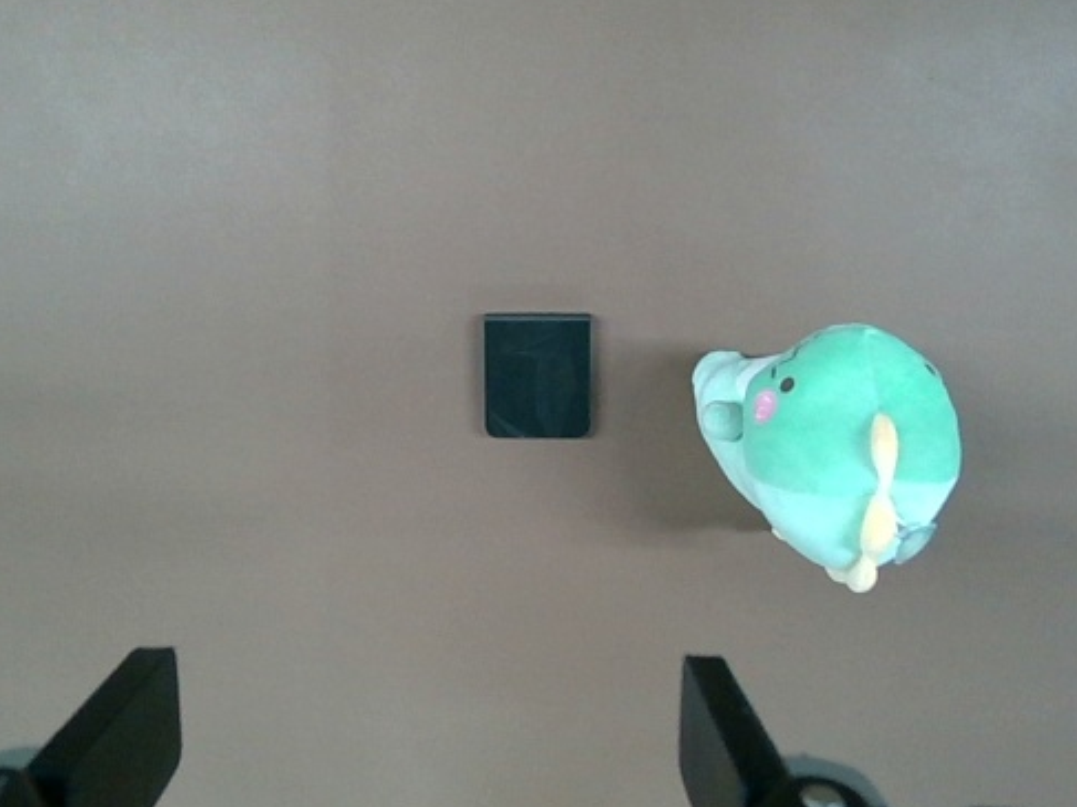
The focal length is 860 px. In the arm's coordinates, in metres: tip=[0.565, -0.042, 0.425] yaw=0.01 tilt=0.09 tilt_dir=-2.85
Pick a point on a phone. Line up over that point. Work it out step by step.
Phone: pixel (538, 376)
Where the gripper would land: (523, 365)
Offset right in the picture ≈ 0.010 m
Offset up in the picture ≈ -0.007 m
Picture right, in the arm's axes = (cos(yaw), sin(yaw)) = (cos(0.01), sin(0.01)) = (1.000, 0.010)
Picture up, in the arm's axes = (-sin(yaw), cos(yaw)) = (-0.010, 1.000)
Move = offset right × picture right + offset up × picture up = 0.010 × (1.000, 0.010) + (-0.007) × (-0.010, 1.000) = (0.010, -0.007) m
Goal = tip + move = (0.565, -0.042) + (0.010, -0.007) = (0.575, -0.049) m
Distance to move = √(0.010² + (-0.007)²) = 0.012 m
Lined up to begin with (within 0.02 m)? 0.012 < 0.02, so yes
